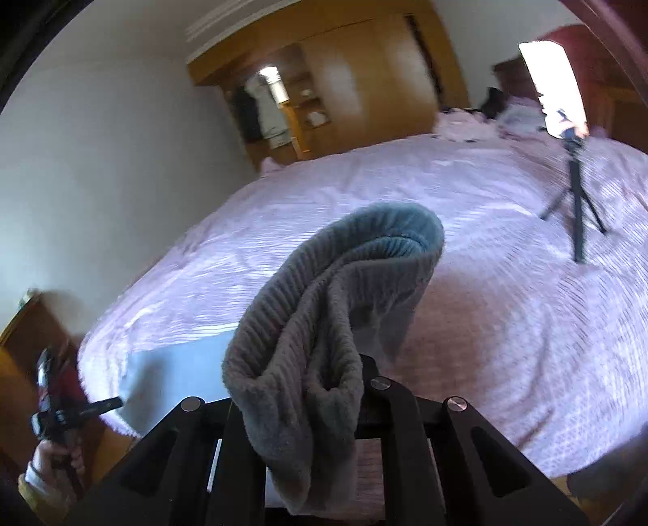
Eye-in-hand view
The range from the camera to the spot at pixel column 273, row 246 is 0.52m.
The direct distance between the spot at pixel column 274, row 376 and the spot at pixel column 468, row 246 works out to 0.33m.
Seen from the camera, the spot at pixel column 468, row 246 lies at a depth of 0.30m.
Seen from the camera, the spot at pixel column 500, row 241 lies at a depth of 0.28m.
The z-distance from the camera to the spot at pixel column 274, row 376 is 0.06m.
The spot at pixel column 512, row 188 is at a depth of 0.39m.
